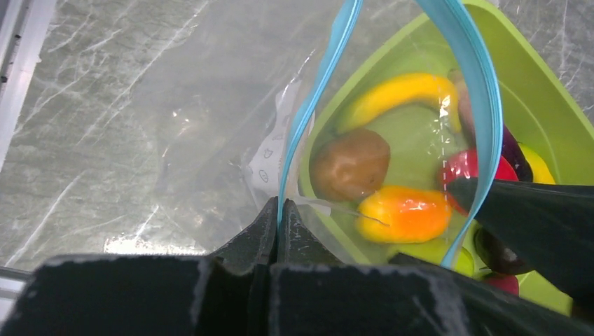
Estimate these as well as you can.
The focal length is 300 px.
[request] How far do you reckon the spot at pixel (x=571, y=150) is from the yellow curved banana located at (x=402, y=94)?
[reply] 213 millimeters
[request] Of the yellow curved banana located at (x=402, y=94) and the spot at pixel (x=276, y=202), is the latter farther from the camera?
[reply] no
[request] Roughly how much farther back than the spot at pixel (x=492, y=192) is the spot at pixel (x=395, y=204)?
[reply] 161 millimeters
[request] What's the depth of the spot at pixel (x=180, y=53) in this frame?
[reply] 314 millimeters
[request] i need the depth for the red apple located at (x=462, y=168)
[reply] 344 millimeters
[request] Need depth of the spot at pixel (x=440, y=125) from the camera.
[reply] 358 millimeters
